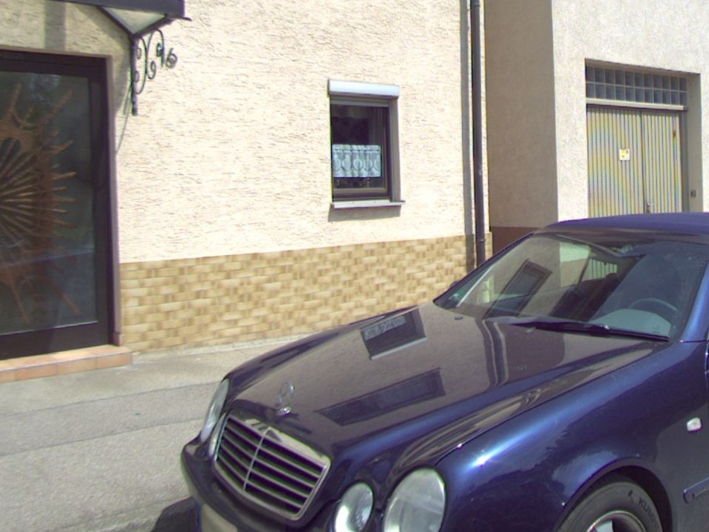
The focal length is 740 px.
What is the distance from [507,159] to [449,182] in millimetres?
1757

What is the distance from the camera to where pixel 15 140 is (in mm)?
5485

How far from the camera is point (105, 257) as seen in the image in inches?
230

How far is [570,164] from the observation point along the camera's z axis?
8.44 meters

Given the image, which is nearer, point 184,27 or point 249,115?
point 184,27

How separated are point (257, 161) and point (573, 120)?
4091mm

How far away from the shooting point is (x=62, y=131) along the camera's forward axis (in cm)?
564

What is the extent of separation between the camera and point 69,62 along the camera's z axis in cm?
559

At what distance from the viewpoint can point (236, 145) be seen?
6.26 metres

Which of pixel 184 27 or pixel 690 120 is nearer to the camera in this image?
pixel 184 27

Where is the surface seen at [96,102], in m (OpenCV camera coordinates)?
(-1.90, -1.18, 5.71)

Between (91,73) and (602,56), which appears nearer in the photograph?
(91,73)

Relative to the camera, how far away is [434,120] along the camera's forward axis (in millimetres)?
7409

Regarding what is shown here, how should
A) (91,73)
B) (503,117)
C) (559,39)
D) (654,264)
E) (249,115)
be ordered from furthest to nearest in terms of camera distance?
1. (503,117)
2. (559,39)
3. (249,115)
4. (91,73)
5. (654,264)

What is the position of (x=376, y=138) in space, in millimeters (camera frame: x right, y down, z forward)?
(222, -1240, 7447)

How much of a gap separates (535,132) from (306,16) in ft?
11.1

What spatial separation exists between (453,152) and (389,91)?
3.31 feet

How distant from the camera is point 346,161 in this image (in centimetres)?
704

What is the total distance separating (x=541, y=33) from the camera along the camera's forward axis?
8.30m

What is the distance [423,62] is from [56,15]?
11.0 ft

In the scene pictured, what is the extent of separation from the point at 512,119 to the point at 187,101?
4.33 meters

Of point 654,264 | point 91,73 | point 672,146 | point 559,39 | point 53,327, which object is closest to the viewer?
point 654,264

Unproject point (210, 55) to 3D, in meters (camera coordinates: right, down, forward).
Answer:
(-1.16, -1.65, 6.09)
